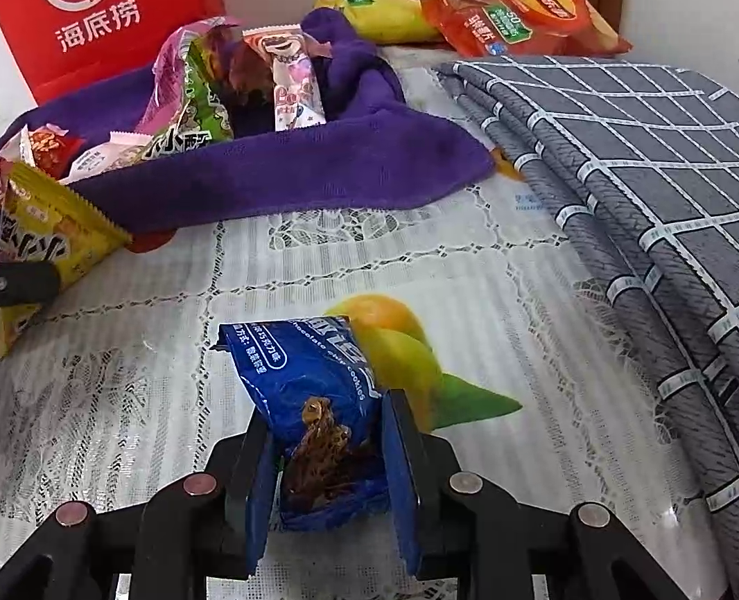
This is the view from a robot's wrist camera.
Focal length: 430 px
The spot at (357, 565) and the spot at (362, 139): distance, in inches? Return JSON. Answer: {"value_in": 6.3}
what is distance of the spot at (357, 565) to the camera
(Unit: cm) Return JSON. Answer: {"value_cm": 9.8}
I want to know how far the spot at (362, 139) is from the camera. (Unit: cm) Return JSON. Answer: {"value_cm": 17.6}
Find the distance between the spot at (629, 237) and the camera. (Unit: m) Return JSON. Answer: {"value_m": 0.139}
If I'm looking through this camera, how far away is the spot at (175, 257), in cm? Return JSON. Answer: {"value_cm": 18.2}
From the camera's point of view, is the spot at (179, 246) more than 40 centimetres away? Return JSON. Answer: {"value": false}
